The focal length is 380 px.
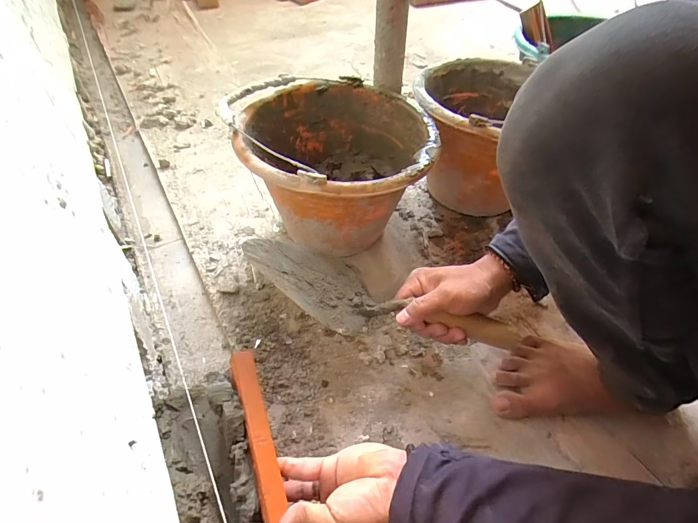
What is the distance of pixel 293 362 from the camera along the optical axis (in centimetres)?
45.9

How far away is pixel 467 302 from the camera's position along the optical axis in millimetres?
381

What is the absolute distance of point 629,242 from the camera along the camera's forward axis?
192mm

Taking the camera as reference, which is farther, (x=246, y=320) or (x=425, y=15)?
(x=425, y=15)

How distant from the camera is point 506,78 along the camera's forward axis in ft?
2.05

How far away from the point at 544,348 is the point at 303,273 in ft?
1.03

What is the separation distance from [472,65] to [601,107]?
50.3 cm

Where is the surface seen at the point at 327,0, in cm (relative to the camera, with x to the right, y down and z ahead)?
(-6.4, -76.9, 111.3)

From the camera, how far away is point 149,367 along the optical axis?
1.419ft

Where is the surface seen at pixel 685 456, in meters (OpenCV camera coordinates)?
(0.377, 0.219, 0.422)

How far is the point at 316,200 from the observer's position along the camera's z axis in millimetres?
448

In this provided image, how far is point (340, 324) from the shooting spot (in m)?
0.39

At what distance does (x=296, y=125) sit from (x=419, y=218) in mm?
241

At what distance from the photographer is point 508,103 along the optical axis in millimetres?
654

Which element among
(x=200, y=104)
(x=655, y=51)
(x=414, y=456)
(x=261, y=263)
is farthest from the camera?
(x=200, y=104)

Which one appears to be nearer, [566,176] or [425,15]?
[566,176]

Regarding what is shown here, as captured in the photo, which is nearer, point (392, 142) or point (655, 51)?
point (655, 51)

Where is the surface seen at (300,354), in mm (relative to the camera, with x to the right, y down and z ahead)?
(-60, 115, 467)

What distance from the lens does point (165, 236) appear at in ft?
1.91

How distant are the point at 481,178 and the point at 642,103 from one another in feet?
1.26

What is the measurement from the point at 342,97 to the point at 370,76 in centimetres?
43.6

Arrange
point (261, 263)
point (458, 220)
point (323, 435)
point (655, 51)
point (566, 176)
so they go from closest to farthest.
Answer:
point (655, 51) → point (566, 176) → point (261, 263) → point (323, 435) → point (458, 220)

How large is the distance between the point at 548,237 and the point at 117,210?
2.012ft
